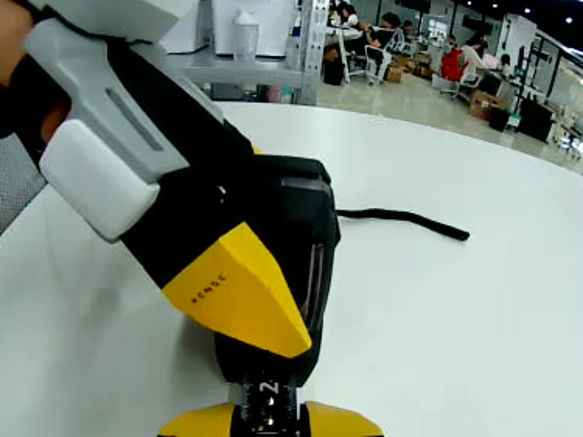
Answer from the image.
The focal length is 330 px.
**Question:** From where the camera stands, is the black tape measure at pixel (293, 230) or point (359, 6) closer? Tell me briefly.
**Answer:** The closer one is the black tape measure at pixel (293, 230).

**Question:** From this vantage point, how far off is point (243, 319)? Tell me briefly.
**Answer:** 103 mm or so.

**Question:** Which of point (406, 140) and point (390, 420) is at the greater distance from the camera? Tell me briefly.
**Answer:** I'd go with point (406, 140).

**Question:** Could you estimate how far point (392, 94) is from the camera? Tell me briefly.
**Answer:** Point (392, 94) sits about 3845 mm away.

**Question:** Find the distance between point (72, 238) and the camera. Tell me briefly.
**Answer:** I'd estimate 196 mm.

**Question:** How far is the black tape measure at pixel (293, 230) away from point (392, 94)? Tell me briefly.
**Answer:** Estimated: 4255 mm.

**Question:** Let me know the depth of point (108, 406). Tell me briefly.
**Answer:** It's about 112 mm away.

